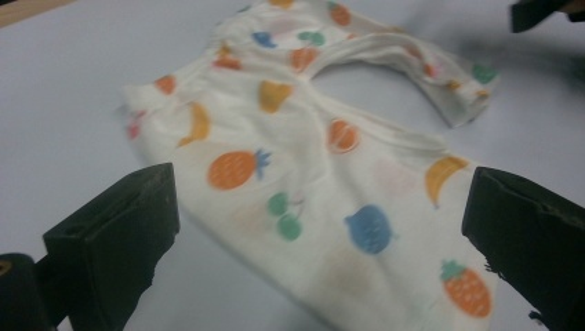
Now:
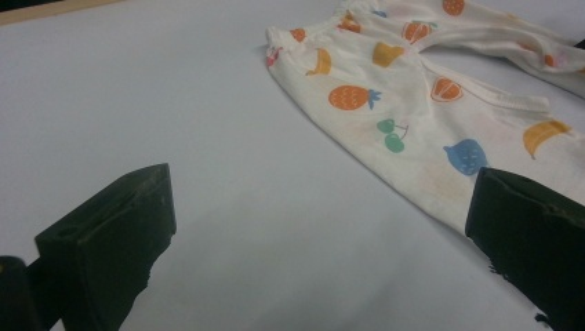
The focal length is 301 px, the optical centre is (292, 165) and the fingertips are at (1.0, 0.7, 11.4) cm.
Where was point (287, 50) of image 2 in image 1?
[152, 111]
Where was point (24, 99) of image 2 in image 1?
out of view
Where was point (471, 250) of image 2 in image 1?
out of view
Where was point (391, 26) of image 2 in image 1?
[274, 56]
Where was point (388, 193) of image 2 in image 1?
[287, 306]
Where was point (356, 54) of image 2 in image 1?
[239, 97]
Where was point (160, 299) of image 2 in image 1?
out of view
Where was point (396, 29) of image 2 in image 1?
[280, 59]
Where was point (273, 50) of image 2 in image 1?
[133, 117]
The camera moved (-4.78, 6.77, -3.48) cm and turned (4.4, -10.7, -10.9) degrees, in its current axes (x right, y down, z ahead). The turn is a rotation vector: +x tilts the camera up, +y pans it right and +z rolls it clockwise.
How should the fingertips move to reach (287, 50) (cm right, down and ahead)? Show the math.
Same point in image 1: (152, 111)
Lens distortion: small
Without the rotation = (152, 111) rotated by (-4.4, 10.7, 10.9) degrees = (226, 119)
Shift in y = 119 − 50 = 69 px
Pixels from centre = 119 − 165 = -46 px
Depth = (focal length × move down − pixels from centre × move ahead) / shift = (301 × 6.77 − (-46) × (-3.48)) / 69 = (2037.77 − 160.08) / 69 = 1877.69 / 69 = 27.2 cm
Right of the camera = (x − centre x) × depth / focal length = (287 − 292) × 27.2 / 301 = -0.5 cm
Down from the camera = (y − centre y) × depth / focal length = (50 − 165) × 27.2 / 301 = -10.4 cm
Offset = (right, down, depth) − fingertips = (-0.5, -10.4, 27.2) − (1.0, 0.7, 11.4) = (-1.5, -11.1, 15.8) cm
Between the fingers? no
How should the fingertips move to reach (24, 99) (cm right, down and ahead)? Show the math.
Same point in image 1: out of view, so can't triangulate
Estimated depth ≈ 22.0 cm
Right of the camera ≈ -19.9 cm
Down from the camera ≈ -4.9 cm
Offset = (right, down, depth) − fingertips = (-19.9, -4.9, 22.0) − (1.0, 0.7, 11.4) = (-20.9, -5.6, 10.6) cm
Between the fingers? no
